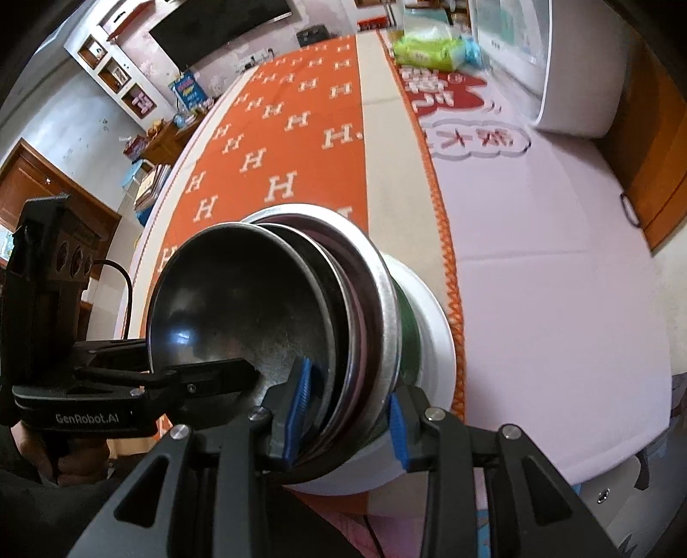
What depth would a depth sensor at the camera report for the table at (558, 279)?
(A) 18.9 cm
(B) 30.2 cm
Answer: A
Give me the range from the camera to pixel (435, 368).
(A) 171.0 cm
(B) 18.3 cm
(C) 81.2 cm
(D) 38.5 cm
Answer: B
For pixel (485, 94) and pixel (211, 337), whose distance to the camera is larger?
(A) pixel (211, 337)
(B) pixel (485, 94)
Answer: B
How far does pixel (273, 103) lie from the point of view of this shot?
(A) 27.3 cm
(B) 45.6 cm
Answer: B
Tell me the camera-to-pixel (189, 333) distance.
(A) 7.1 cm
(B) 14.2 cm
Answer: B
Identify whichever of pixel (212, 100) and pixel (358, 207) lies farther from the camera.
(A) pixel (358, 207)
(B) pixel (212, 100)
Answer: B
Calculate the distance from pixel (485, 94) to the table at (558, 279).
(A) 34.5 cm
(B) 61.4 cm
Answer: A
